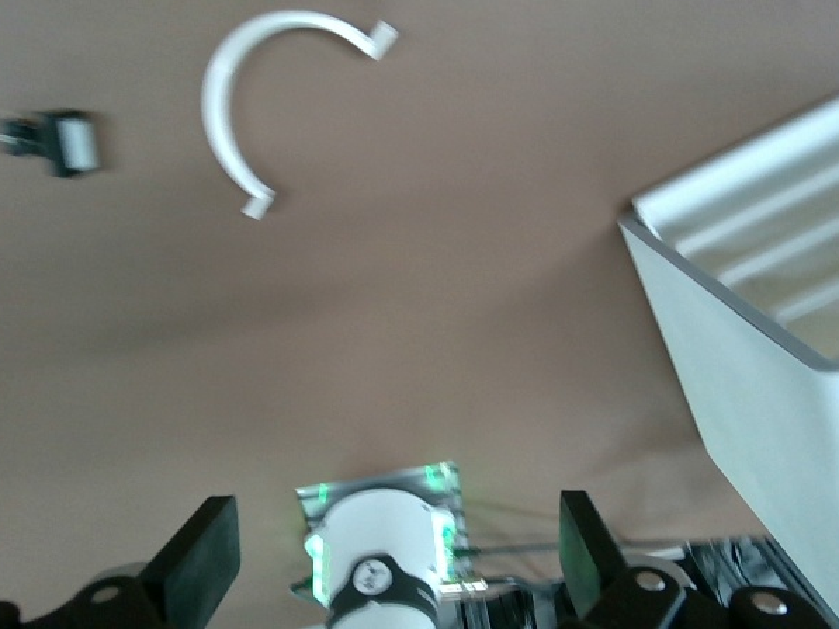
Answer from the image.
Relative to my fingers, the white curved plastic strip is on my left.
Measured along the approach axis, the fingertips are short of the white curved plastic strip by 290mm.
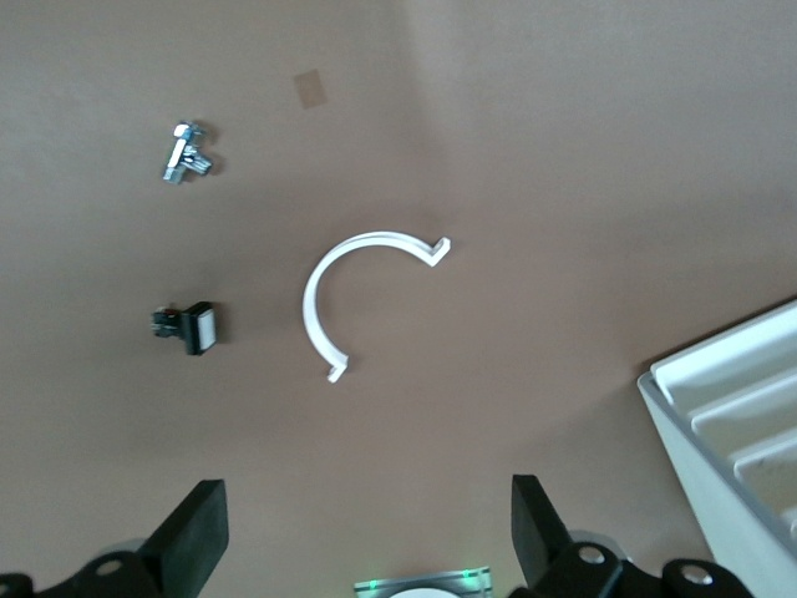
Relative to my fingers, the white curved plastic strip is on my right.
Measured along the approach axis, the fingertips are short of the white curved plastic strip by 329mm.
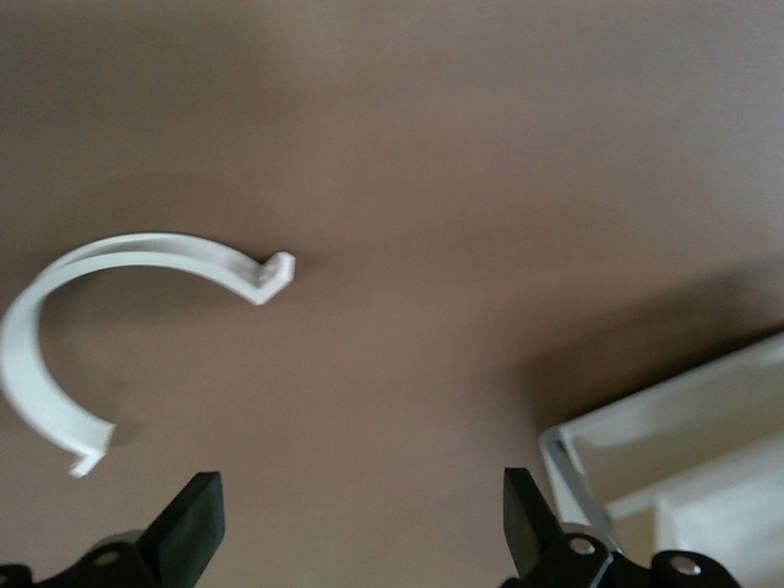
Relative to my fingers, the white curved plastic strip is on my left.
Measured along the approach axis, the fingertips are short of the white curved plastic strip by 111mm.
